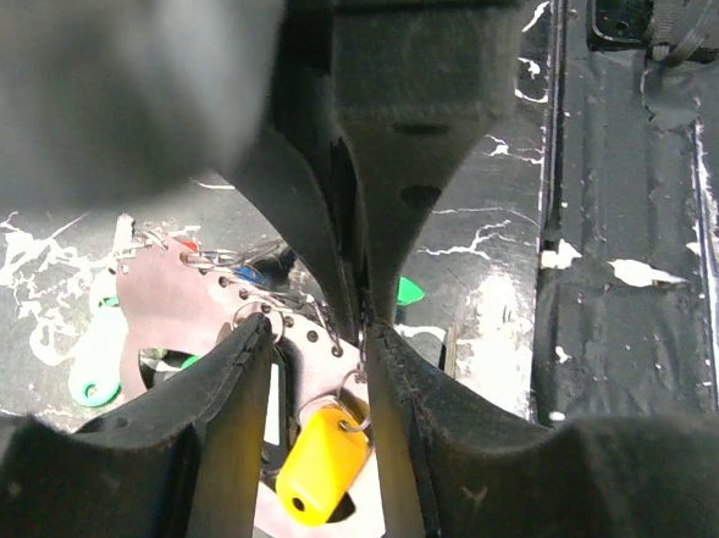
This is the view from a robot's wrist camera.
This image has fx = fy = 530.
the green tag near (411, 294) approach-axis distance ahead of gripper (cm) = 5.1
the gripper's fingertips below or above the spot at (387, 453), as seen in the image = above
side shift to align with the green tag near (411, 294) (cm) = right by 3.9
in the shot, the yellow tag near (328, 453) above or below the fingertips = below
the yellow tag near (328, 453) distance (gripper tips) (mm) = 45
